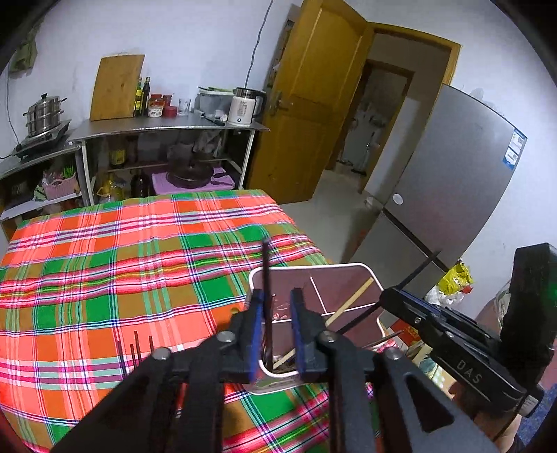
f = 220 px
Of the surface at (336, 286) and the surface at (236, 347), the surface at (236, 347) is higher.
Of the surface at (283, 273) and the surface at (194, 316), the surface at (283, 273) is higher.
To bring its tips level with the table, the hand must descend 6.9 in.
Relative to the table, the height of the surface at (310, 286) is 4.5 in.
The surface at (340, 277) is 4.8 in above the table.
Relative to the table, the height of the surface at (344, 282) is 4.5 in.
